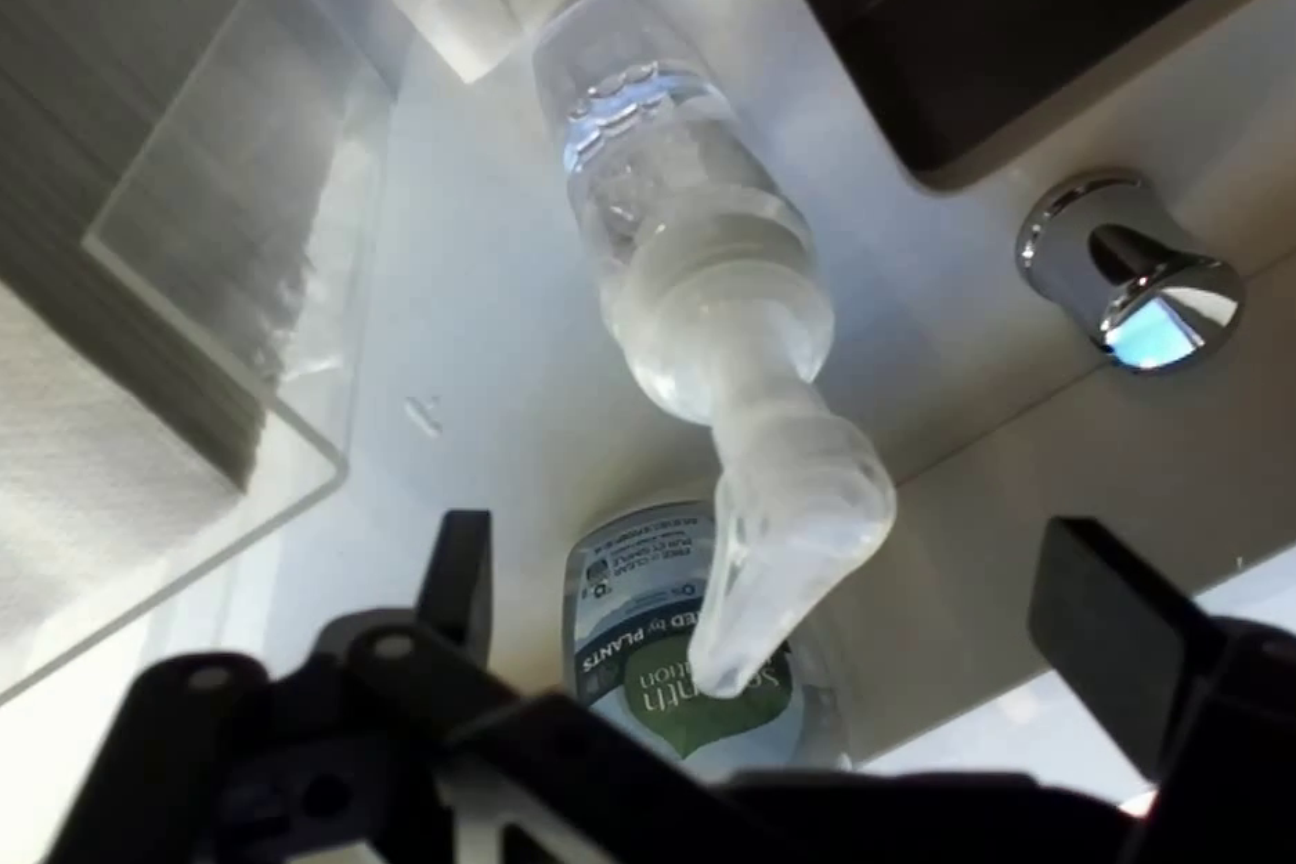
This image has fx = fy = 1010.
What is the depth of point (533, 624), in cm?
41.4
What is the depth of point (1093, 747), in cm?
33.7
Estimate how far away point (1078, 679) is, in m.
0.148
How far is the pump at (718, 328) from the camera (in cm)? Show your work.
Physical span ≈ 4.1 cm
Edge pixels: (623, 354), (830, 298)
Apparent span = √((830 - 623)² + (354 - 298)²) = 214 px
Distance = focal length × physical span / apparent span = 1010 × 4.1 / 214 = 19.4 cm
